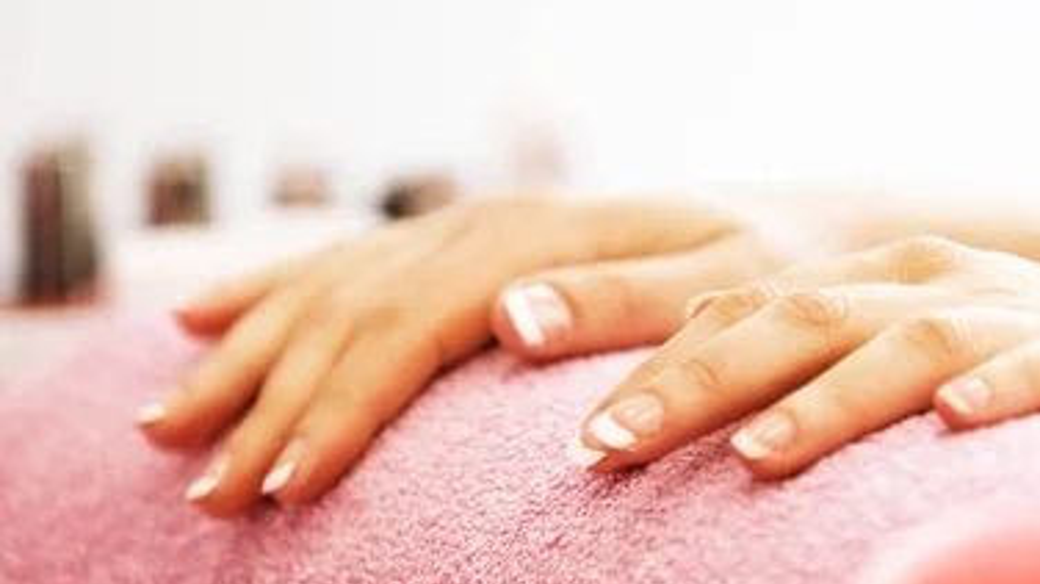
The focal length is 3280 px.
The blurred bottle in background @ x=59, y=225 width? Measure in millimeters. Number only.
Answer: 28
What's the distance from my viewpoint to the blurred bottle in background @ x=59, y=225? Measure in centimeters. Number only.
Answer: 121
